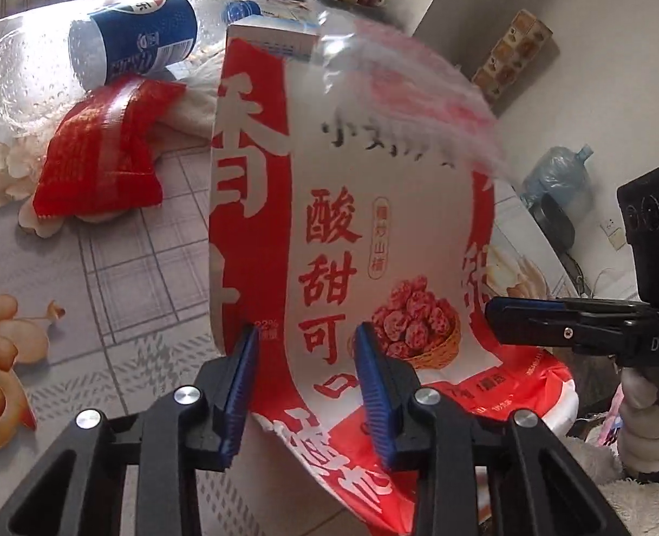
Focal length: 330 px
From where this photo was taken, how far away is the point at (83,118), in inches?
about 4.5 inches
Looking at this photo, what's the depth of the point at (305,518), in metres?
about 0.101 metres
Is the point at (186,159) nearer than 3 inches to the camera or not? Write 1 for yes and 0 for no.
0
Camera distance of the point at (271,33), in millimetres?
about 185 millimetres
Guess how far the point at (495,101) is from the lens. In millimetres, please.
about 1414 millimetres
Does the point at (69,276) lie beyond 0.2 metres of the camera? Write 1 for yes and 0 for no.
0
